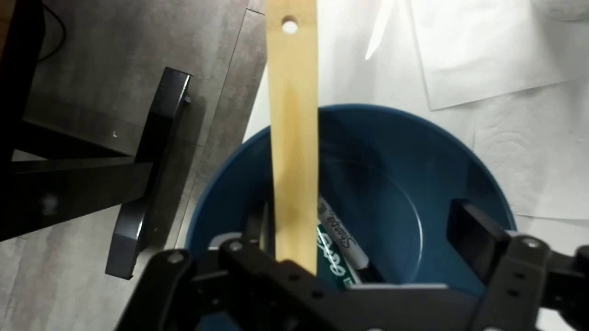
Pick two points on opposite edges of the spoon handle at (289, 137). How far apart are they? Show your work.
Real size ~ 2.2 cm
Edges: (270, 138), (318, 136)
Size in pixels = sqrt((318 - 270)**2 + (138 - 136)**2) = 48 px
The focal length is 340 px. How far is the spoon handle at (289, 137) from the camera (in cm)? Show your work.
Depth = focal length * real size / size in pixels = 340 * 2.2 / 48 = 15.6 cm
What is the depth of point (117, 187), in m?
0.765
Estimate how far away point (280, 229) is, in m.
0.162
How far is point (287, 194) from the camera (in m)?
0.160
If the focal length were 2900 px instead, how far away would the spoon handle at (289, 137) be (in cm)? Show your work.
Depth = focal length * real size / size in pixels = 2900 * 2.2 / 48 = 132.9 cm
